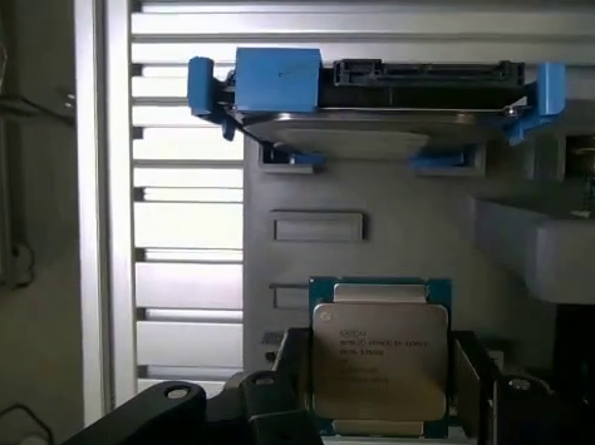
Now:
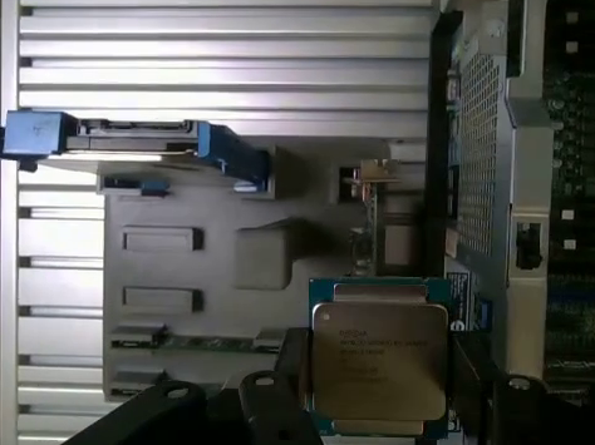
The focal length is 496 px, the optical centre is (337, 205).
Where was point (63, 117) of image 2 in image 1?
[318, 58]
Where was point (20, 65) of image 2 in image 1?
[131, 12]
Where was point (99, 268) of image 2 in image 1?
[235, 262]
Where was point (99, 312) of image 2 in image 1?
[237, 316]
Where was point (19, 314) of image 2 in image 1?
[137, 317]
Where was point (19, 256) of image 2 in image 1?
[135, 247]
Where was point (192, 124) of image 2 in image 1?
[508, 68]
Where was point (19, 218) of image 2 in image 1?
[134, 201]
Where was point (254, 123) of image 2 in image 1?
hidden
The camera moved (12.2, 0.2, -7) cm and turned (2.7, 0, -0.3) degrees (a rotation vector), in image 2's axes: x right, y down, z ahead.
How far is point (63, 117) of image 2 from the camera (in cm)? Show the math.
In image 1: (318, 58)
Lens distortion: small
With the camera's turn undone = (318, 58) rotated by (-2.7, 0, 0.3) degrees = (319, 83)
Disparity in x = 319 − 63 = 256 px
Pixels from centre = 319 − 337 = -18 px
Depth = (focal length × move right − pixels from centre × move ahead) / disparity = (496 × 12.2 − (-18) × (-7)) / 256 = (6051.2 − 126) / 256 = 5925.2 / 256 = 23.1 cm
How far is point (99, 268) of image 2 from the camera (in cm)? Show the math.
In image 1: (235, 262)
Lens distortion: small
With the camera's turn undone = (235, 262) rotated by (-2.7, 0, 0.3) degrees = (234, 285)
Disparity in x = 234 − 99 = 135 px
Pixels from centre = 234 − 337 = -103 px
Depth = (focal length × move right − pixels from centre × move ahead) / disparity = (496 × 12.2 − (-103) × (-7)) / 135 = (6051.2 − 721) / 135 = 5330.2 / 135 = 39.5 cm
